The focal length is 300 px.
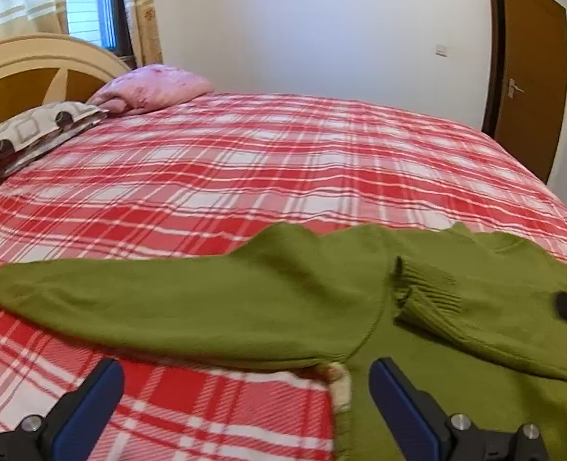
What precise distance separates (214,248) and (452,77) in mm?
2401

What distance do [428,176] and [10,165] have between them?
1085mm

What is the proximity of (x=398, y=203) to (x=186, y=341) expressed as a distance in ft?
1.108

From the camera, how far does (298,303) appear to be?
230 millimetres

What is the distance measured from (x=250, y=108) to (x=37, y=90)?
0.985 metres

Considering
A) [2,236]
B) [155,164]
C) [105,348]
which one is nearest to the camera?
[105,348]

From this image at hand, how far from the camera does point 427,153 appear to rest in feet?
2.077

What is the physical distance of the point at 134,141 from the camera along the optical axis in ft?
2.168

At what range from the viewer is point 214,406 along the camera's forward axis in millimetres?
156

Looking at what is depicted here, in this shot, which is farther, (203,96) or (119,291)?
(203,96)

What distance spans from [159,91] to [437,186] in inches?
44.65

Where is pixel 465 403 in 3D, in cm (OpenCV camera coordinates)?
(13.8, 11.5, 15.5)

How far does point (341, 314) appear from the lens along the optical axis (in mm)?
219

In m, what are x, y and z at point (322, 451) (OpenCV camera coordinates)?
(0.027, 0.125, 0.134)

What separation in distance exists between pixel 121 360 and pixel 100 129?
992 millimetres

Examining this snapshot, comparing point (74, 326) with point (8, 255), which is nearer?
point (74, 326)

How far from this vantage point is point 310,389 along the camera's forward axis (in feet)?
0.562

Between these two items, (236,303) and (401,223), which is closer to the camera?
(236,303)

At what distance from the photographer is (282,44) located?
187.8 centimetres

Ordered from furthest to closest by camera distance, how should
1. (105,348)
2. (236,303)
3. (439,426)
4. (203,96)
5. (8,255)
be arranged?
1. (203,96)
2. (8,255)
3. (236,303)
4. (105,348)
5. (439,426)

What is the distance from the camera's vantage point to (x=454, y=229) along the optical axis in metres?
0.340

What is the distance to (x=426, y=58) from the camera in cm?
176.3

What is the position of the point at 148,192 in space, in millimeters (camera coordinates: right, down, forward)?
(-203, -63, 415)
